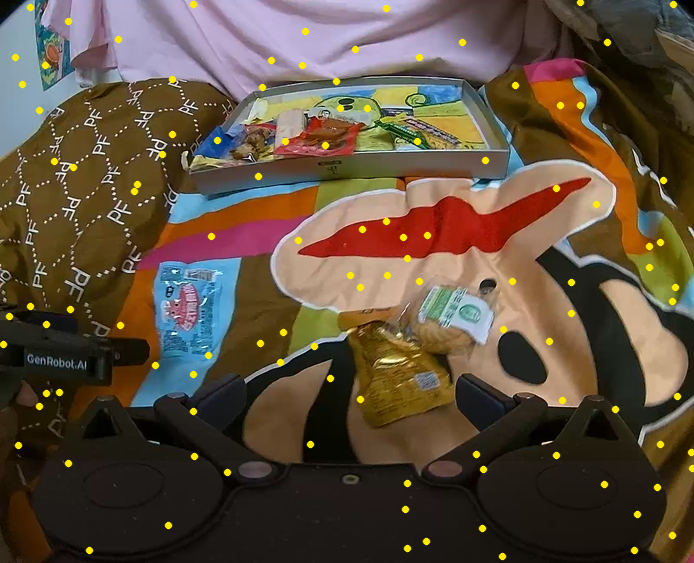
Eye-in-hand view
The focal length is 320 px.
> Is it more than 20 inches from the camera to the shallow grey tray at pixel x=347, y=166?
no
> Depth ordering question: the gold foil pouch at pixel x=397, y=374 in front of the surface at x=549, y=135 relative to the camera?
yes
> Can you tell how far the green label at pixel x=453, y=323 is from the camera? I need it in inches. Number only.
7.9
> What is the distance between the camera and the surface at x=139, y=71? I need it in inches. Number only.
15.2
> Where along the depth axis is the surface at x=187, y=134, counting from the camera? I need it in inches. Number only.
14.4
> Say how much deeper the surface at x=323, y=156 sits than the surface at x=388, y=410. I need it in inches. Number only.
3.7
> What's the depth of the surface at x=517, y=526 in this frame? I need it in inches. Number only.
1.5
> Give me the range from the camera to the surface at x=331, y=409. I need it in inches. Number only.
8.2
